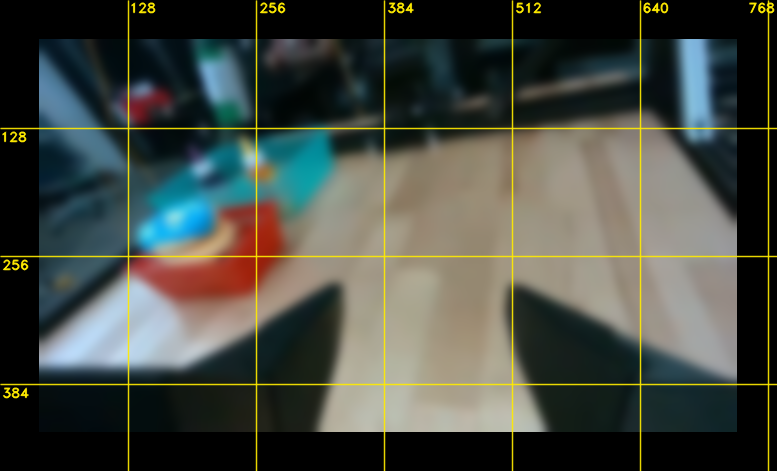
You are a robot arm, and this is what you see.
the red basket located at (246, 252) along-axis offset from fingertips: 9.8 inches
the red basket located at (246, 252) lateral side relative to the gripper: Left
